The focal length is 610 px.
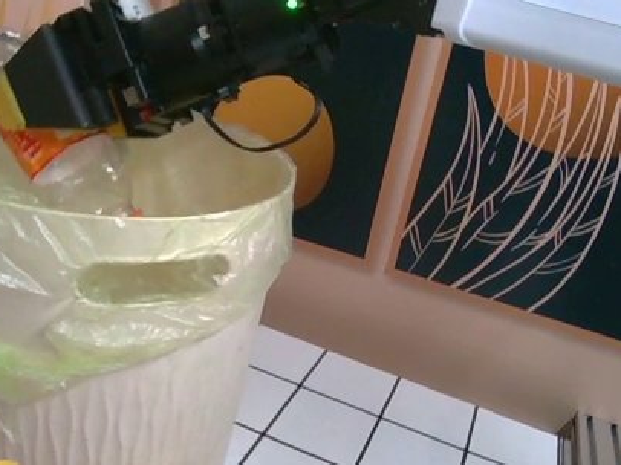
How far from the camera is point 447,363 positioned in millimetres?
802

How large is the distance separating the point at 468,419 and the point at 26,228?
1.828 feet

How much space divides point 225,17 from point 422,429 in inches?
19.54

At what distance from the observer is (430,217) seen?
75.6cm

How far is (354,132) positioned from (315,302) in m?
0.242

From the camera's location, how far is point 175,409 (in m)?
0.397

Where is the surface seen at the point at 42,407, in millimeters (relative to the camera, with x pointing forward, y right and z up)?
(362, -163, -107)

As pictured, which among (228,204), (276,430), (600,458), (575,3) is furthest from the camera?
(600,458)

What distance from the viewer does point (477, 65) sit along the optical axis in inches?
27.06

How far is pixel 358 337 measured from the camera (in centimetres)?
83.8

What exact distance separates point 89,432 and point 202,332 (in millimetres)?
100

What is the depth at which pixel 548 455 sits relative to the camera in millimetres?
662

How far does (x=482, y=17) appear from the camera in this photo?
321 mm

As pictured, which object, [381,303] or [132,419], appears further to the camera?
[381,303]

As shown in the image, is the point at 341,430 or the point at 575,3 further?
the point at 341,430

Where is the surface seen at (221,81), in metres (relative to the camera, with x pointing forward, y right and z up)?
(0.374, -0.054, 0.091)

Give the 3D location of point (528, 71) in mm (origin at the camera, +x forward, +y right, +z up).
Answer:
(671, 239, 176)

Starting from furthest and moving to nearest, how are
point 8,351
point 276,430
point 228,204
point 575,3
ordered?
1. point 276,430
2. point 228,204
3. point 8,351
4. point 575,3

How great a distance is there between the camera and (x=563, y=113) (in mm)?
670

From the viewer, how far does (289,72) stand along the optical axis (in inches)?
15.31

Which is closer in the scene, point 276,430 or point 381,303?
point 276,430

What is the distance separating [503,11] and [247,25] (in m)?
0.141

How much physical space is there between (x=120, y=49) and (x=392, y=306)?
550 mm
